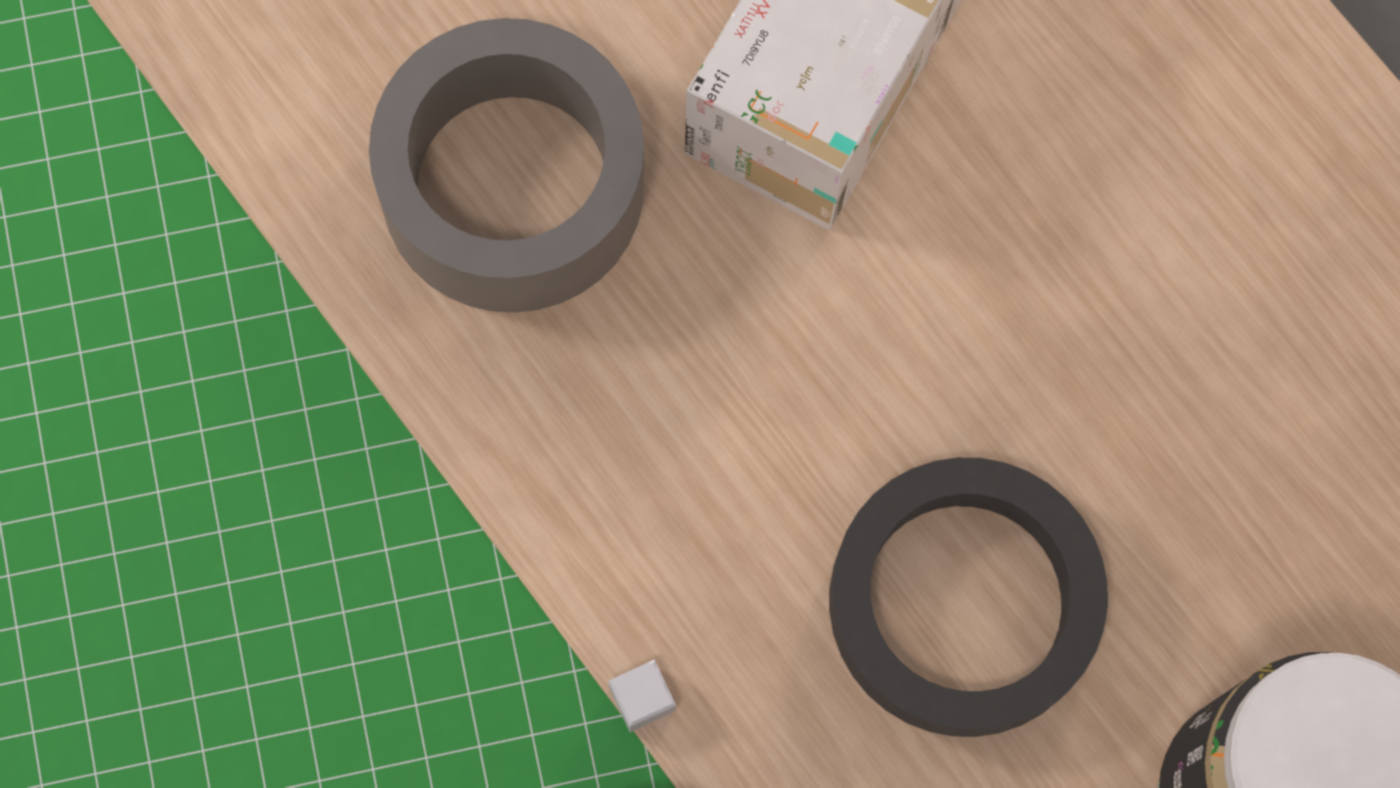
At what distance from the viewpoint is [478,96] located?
108.5 centimetres

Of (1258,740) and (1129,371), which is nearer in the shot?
(1258,740)

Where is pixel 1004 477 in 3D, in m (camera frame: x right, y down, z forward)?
(0.117, 0.032, 1.034)

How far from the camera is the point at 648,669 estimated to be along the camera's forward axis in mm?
1018

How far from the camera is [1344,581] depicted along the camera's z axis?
105.0 centimetres

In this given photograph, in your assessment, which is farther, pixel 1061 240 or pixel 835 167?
pixel 1061 240

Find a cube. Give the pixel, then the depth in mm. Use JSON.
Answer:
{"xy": [642, 695], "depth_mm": 1015}

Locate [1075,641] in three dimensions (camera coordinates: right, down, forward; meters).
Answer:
(0.142, 0.094, 1.018)

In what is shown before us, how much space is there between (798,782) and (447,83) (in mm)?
303

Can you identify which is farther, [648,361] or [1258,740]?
[648,361]

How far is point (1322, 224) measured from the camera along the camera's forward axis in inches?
42.77

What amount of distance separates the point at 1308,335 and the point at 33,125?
519 millimetres

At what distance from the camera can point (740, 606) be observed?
104.4cm

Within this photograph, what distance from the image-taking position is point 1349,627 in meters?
1.046

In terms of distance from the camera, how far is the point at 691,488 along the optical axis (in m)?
1.055

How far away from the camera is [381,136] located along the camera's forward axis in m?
1.038

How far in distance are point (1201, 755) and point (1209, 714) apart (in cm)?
2.1

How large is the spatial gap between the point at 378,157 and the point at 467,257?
5.3cm
